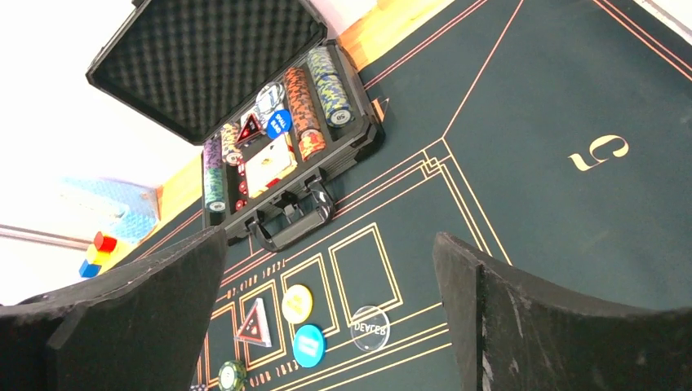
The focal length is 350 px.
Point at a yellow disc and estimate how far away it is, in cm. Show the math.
Location: (296, 303)
Edges: (297, 284), (297, 322)
Apparent size = 322 − 284 = 38 px
True size ≈ 5.0 cm
Distance = focal length × true size ÷ apparent size = 350 × 5.0 ÷ 38 = 46.1 cm
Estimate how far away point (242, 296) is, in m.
0.55
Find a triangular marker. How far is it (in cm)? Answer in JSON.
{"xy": [253, 331], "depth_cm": 49.7}
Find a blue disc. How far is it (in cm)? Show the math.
Location: (308, 341)
Edges: (309, 324), (309, 367)
Apparent size = 367 − 324 = 43 px
True size ≈ 5.1 cm
Distance = focal length × true size ÷ apparent size = 350 × 5.1 ÷ 43 = 41.5 cm
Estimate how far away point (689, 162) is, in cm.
28.8
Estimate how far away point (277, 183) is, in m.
0.50
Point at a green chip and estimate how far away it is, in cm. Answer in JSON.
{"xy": [232, 372], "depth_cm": 48.2}
